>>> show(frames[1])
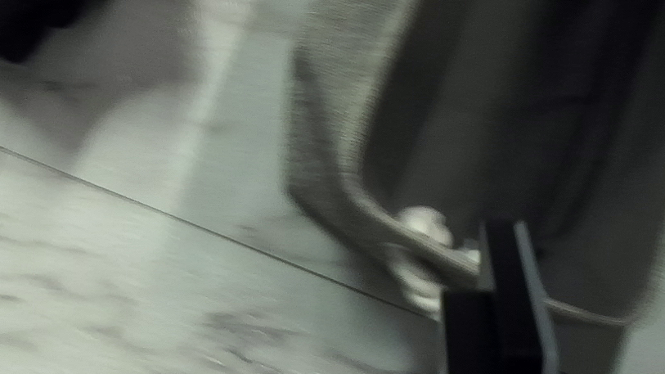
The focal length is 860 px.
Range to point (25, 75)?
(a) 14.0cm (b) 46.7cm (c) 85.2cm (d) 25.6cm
b
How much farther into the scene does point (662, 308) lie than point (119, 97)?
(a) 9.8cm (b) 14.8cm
a
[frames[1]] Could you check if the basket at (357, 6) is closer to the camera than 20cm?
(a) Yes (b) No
b
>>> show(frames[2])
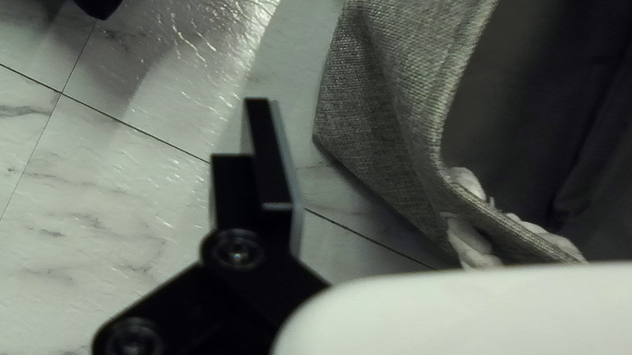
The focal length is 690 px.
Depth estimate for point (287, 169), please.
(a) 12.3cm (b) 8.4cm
a
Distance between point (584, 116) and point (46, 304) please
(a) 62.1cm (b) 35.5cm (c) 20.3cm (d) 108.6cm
b
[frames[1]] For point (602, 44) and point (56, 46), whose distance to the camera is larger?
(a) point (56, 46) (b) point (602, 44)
b
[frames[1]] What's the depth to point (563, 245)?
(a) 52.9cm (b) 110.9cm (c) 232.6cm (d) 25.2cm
a
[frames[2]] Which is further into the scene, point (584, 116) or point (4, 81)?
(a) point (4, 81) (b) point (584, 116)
b
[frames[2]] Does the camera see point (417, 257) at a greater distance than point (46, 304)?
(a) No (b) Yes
b
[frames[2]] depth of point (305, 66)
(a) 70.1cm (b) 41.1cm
b
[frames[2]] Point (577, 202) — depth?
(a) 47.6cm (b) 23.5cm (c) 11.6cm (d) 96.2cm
a
